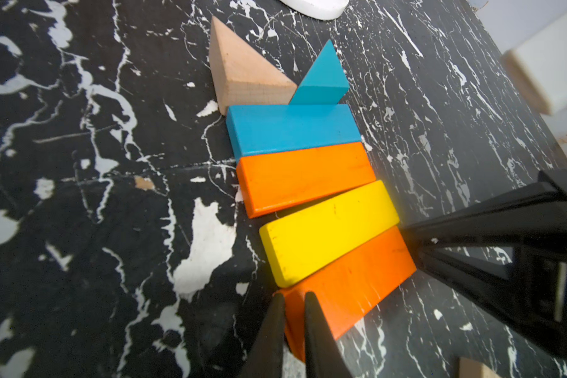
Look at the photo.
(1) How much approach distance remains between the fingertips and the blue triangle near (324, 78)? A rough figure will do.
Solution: 83 mm
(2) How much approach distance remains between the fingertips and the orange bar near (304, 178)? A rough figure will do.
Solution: 47 mm
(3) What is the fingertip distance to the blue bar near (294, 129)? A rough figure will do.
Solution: 88 mm
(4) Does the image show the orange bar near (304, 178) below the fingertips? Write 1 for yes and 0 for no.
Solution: 0
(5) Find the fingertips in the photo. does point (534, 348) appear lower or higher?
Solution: lower
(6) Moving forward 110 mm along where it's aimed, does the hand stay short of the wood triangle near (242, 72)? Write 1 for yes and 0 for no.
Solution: 0
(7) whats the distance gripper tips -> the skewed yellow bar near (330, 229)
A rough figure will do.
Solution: 38 mm
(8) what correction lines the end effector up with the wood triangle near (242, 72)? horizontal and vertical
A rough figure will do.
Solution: 27 mm to the left, 87 mm up
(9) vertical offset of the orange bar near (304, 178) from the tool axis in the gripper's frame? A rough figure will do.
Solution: 36 mm up
